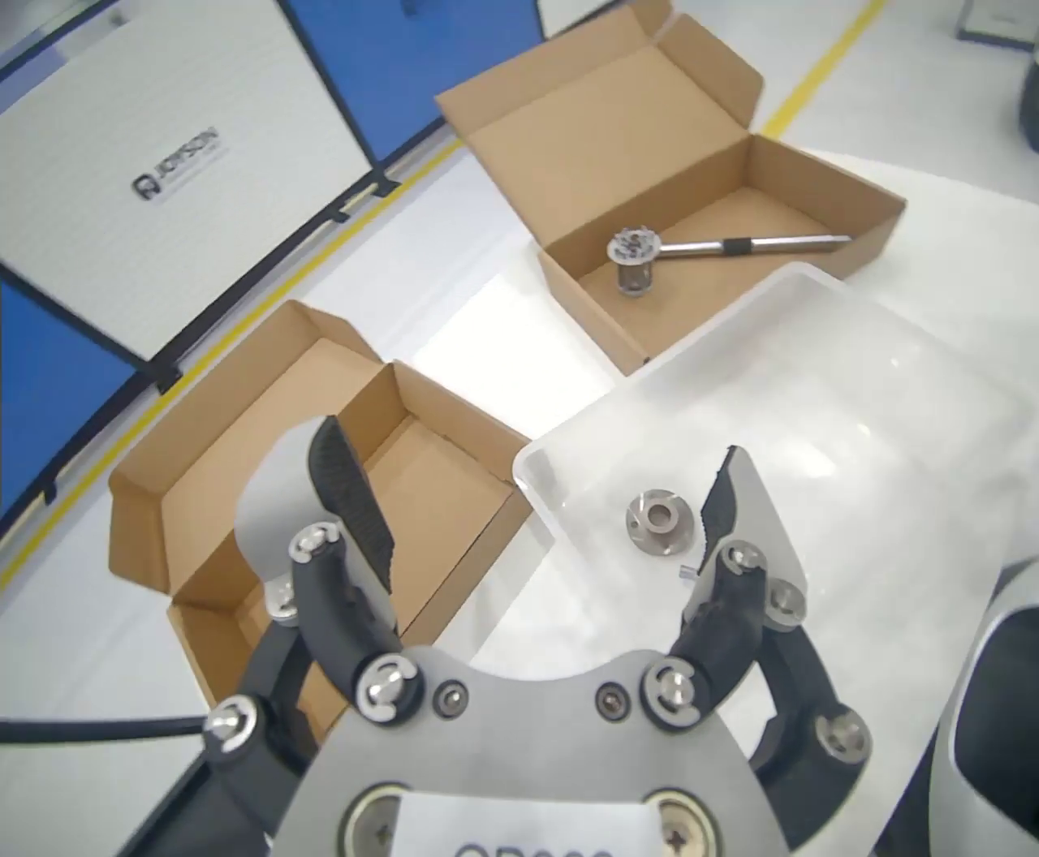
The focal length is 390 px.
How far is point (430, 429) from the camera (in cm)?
45.0
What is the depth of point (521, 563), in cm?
34.4
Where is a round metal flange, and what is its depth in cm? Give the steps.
Position in the image: (661, 522)
Opposite edges: (661, 489), (661, 555)
Span in the image = 555 − 489 = 66 px
Physical span ≈ 5.4 cm
Distance = focal length × physical span / span in the image = 390 × 5.4 / 66 = 31.9 cm
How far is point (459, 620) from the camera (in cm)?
33.5
